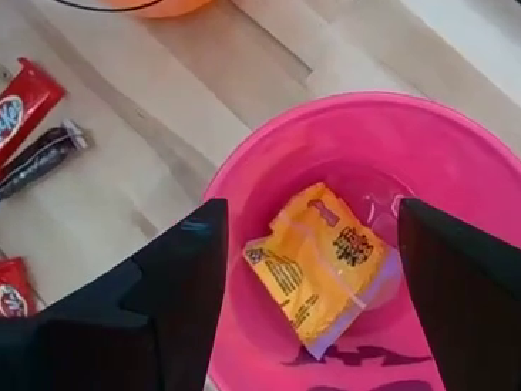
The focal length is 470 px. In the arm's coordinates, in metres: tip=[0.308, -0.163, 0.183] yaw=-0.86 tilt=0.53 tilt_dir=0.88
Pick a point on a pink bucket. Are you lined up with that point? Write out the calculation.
Pink bucket: at (511, 196)
Where the gripper would land: (328, 222)
Gap right in the image ~ 0.075 m
Gap up in the image ~ 0.011 m
Image right, in the arm's axes = (cos(yaw), sin(yaw)) = (cos(-0.86), sin(-0.86)) = (0.652, -0.758)
Image up, in the arm's axes = (-sin(yaw), cos(yaw)) = (0.758, 0.652)
Move = gap right * image right + gap up * image up = 0.075 * (0.652, -0.758) + 0.011 * (0.758, 0.652) = (0.057, -0.050) m
Goal = tip + move = (0.308, -0.163) + (0.057, -0.050) = (0.365, -0.213) m
Length of the move = sqrt(0.057**2 + (-0.050)**2) = 0.076 m
Lined up (within 0.02 m)? 0.076 >= 0.02, so no
